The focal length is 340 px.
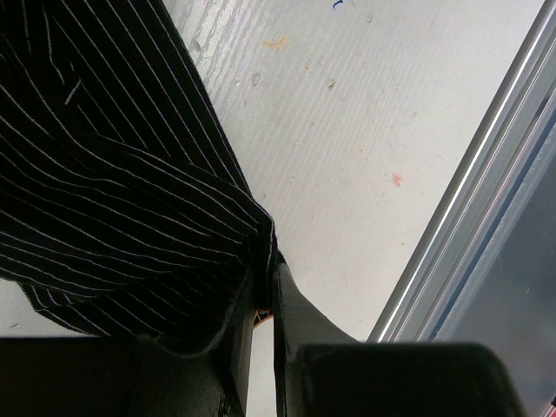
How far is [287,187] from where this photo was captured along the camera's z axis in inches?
6.15

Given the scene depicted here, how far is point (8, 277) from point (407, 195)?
18.9 centimetres

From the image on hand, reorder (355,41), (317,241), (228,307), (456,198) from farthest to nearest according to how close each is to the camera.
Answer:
(456,198) > (317,241) > (355,41) > (228,307)

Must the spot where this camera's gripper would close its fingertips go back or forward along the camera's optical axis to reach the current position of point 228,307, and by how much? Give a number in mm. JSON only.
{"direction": "back", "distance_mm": 56}

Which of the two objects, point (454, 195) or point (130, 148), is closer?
point (130, 148)

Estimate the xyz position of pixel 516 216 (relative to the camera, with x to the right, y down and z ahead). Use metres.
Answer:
(0.183, 0.004, 0.263)

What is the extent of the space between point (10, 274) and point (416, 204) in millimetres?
198

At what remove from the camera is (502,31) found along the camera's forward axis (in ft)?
0.61

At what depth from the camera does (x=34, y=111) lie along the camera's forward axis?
9.8 centimetres

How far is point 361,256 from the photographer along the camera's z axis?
20.0cm

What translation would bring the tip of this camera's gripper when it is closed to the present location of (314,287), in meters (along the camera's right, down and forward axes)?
(0.025, 0.018, 0.041)

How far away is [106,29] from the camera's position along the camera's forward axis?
10.0cm

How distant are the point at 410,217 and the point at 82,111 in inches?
7.04

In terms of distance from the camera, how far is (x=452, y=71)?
17.9cm

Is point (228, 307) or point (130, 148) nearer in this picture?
point (228, 307)

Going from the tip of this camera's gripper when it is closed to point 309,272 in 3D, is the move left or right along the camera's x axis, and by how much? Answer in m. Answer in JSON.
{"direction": "right", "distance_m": 0.022}

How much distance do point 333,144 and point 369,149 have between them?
0.078ft

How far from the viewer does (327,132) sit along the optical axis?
0.15m

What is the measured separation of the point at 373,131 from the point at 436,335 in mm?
194

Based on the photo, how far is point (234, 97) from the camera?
129 millimetres

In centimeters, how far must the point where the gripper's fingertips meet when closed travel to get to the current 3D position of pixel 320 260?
4.5

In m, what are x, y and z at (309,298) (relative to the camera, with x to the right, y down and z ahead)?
(0.015, 0.049, 0.191)

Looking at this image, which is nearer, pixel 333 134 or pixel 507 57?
pixel 333 134

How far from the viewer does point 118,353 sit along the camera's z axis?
1.29 inches

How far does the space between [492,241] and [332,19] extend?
0.21m

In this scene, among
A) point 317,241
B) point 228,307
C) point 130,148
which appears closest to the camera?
point 228,307

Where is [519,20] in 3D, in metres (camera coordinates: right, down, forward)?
(0.133, -0.108, 0.189)
